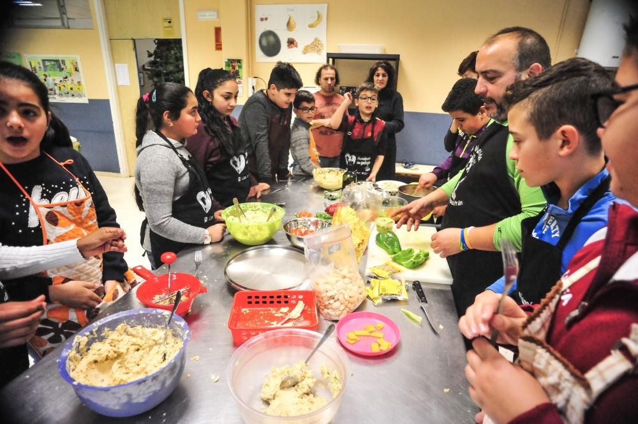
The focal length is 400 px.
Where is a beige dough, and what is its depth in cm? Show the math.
Position in the image: (122, 355)
Edge pixels: (69, 368), (182, 341)
Span in the image = √((182 − 69)² + (368 − 341)²) = 116 px
Real span ≈ 25.5 cm
Distance from the camera = focal length × real span / span in the image = 400 × 25.5 / 116 = 87.9 cm
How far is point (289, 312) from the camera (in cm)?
109.2
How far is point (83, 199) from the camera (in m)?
1.380
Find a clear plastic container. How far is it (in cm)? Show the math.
Position in the image: (334, 271)
Edge pixels: (326, 229), (342, 317)
Span in the image = √((342 − 326)² + (317 − 229)²) = 89 px
Real span ≈ 25.6 cm
Distance from the camera = focal length × real span / span in the image = 400 × 25.6 / 89 = 115.1 cm
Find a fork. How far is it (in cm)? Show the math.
Position in the image: (509, 277)
Edge pixels: (495, 345), (510, 242)
Span in the image = √((510 − 495)² + (345 − 242)²) = 104 px
Real span ≈ 19.9 cm
Distance from the camera = focal length × real span / span in the image = 400 × 19.9 / 104 = 76.5 cm
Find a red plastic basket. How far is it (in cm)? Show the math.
Position in the image: (268, 312)
Edge pixels: (228, 319), (314, 304)
Span in the image = √((314 − 228)² + (319 − 304)²) = 87 px
Real span ≈ 23.6 cm
Distance from the camera = focal length × real span / span in the image = 400 × 23.6 / 87 = 108.5 cm
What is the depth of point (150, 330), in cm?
95.0
